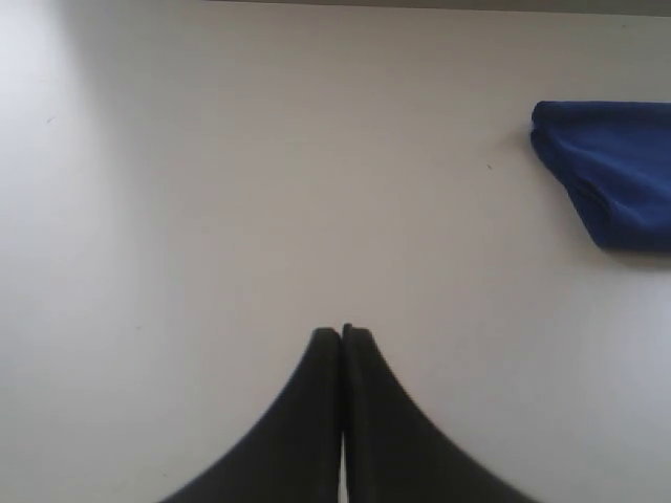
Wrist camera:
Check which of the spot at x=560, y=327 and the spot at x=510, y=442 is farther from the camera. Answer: the spot at x=560, y=327
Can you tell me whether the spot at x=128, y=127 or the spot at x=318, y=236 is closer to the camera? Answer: the spot at x=318, y=236
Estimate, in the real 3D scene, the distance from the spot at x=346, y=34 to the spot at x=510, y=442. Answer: 50.0cm
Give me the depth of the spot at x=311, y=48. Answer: 57.6cm
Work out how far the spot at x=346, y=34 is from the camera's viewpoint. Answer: 61.1cm
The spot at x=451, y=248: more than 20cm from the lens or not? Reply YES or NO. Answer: YES
